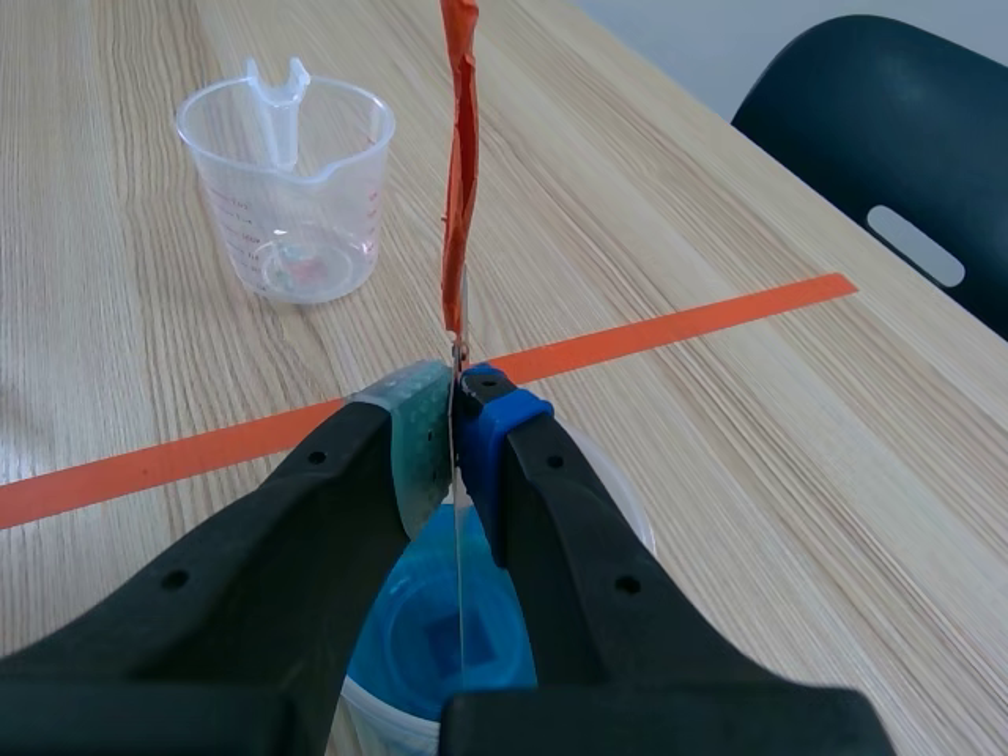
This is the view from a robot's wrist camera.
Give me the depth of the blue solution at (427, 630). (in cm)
21.9 cm from the camera.

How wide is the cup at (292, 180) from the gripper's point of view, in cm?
Looks like 8.7 cm.

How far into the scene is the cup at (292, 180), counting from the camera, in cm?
25.5 cm or so.

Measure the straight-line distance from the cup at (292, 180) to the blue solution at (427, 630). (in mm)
roughly 186 mm

